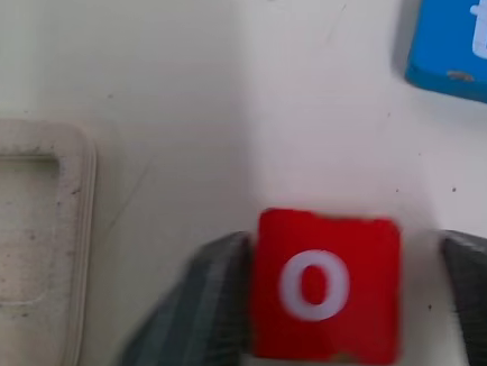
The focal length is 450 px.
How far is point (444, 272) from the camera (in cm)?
10.3
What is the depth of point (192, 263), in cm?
8.6
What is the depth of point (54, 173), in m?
0.106
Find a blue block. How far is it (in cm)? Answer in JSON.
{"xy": [483, 25], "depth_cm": 11.1}
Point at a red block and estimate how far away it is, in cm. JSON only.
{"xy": [325, 282], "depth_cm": 9.6}
